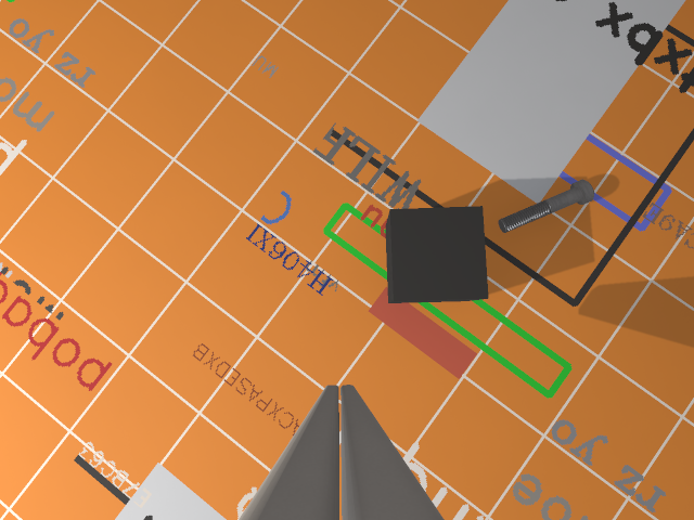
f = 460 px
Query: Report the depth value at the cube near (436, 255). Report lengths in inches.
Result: Close to 8.0 inches.
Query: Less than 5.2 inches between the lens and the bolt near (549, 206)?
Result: no
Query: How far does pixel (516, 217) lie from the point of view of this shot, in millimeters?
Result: About 235 millimeters from the camera.
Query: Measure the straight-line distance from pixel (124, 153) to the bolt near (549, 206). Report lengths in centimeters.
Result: Just about 23.3 centimeters.
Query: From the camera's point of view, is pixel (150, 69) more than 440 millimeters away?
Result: no
